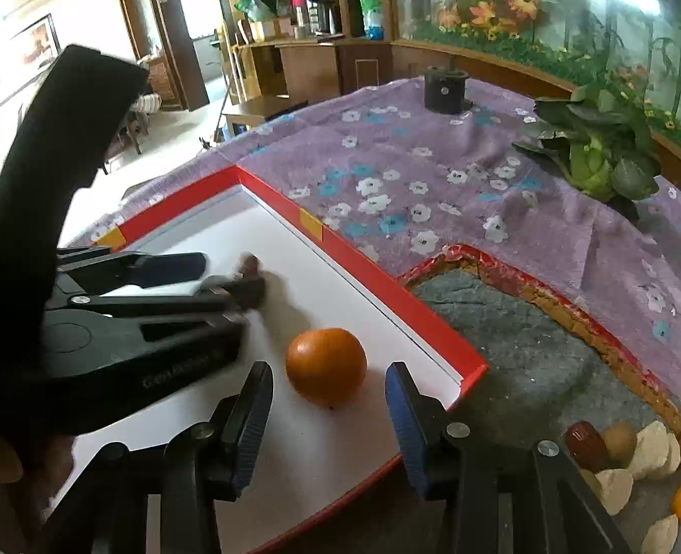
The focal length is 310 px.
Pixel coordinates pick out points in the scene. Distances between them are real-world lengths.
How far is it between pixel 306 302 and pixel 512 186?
22.2cm

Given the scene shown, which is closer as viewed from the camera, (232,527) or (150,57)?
(232,527)

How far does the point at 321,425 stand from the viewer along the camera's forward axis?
12.9 centimetres

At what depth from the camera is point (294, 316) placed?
0.171 m

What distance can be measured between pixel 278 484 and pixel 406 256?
15.3 centimetres

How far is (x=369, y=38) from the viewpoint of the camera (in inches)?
43.24

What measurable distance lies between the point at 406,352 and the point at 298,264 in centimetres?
9.0

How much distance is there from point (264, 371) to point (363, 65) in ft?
4.797

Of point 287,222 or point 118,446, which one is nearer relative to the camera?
point 118,446

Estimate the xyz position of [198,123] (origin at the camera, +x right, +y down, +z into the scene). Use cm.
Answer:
(-133.8, -149.5, 252.3)

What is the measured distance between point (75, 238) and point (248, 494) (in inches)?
12.62

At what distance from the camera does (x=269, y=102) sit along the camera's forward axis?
1.304 metres

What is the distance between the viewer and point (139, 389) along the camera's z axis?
6.7 centimetres

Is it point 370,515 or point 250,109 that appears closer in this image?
point 370,515

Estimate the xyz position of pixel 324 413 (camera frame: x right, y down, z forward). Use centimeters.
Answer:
(-0.7, 6.2, 13.3)

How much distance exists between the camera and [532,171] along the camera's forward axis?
27.4cm

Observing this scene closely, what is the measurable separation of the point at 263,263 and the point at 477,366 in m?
0.145

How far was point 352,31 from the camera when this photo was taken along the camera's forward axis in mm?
1141

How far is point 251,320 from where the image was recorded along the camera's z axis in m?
0.171

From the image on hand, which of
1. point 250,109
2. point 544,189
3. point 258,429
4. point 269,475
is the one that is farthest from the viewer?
point 250,109

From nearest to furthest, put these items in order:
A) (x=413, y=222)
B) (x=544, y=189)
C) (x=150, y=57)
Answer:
(x=413, y=222)
(x=544, y=189)
(x=150, y=57)

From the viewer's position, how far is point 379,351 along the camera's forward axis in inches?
6.02

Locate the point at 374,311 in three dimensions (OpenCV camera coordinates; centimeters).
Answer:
(1.9, 1.9, 17.0)
